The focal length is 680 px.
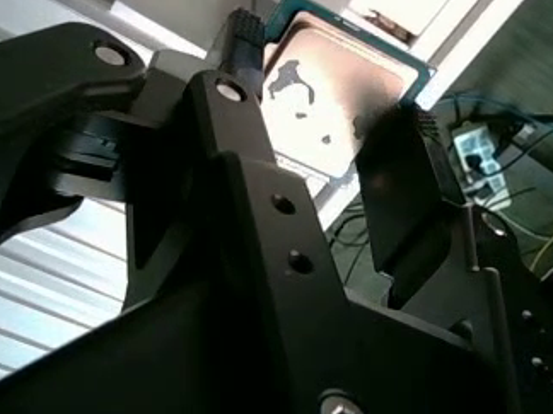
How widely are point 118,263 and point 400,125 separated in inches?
14.72

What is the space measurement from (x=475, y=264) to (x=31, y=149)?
0.234 ft

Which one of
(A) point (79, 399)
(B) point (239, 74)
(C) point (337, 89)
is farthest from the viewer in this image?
(C) point (337, 89)

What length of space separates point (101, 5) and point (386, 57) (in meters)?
0.22

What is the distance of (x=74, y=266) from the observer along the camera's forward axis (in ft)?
1.61

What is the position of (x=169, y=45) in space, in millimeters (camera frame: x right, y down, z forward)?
(-61, -93, 382)

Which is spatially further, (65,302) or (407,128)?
(65,302)

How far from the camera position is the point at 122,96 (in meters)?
0.10

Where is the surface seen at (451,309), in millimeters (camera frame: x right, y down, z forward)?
(27, 16, 106)

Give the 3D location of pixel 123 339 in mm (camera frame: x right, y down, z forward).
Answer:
(-16, 14, 71)

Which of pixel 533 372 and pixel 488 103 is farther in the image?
pixel 488 103

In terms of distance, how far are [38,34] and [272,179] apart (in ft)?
0.14

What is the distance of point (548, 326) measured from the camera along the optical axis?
9.8 centimetres

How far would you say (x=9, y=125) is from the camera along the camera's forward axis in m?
0.08

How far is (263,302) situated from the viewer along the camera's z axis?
0.241 ft

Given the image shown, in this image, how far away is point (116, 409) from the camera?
6.5 cm

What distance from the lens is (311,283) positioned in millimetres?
79

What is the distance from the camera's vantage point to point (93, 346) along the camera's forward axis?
2.72 inches

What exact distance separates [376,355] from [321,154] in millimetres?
76

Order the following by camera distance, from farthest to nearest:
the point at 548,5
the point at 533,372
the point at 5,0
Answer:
the point at 548,5 → the point at 5,0 → the point at 533,372

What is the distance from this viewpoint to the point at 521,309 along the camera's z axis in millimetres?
98

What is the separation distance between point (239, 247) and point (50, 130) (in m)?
0.04

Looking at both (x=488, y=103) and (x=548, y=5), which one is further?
(x=488, y=103)
